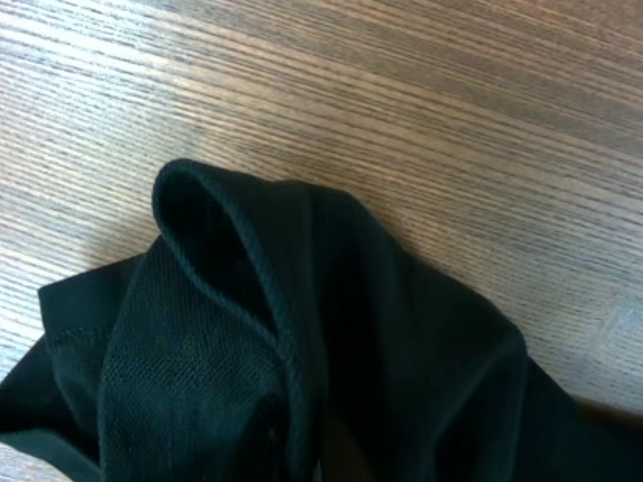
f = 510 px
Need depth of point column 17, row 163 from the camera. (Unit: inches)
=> I'd say 6.6 inches.
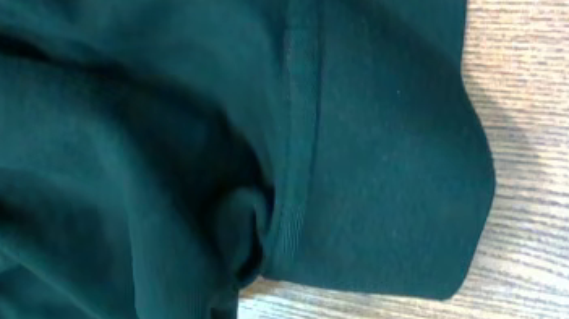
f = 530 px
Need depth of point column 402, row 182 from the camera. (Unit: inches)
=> I'd say 6.7 inches.
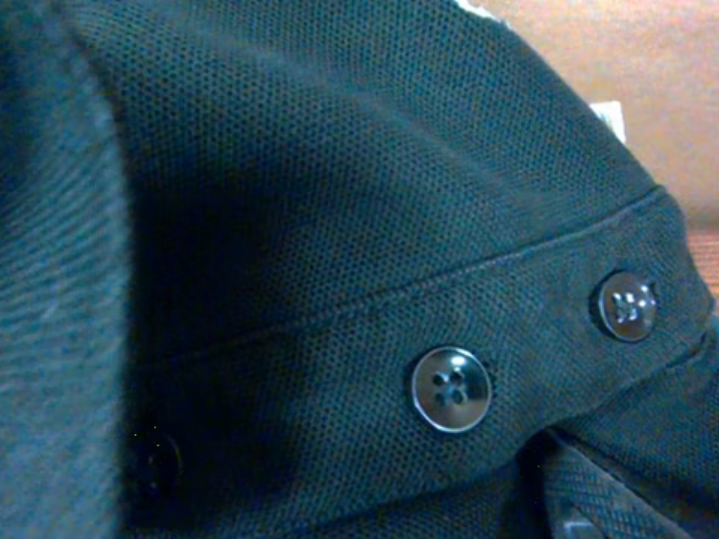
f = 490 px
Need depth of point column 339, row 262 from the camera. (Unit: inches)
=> I'd say 2.8 inches.
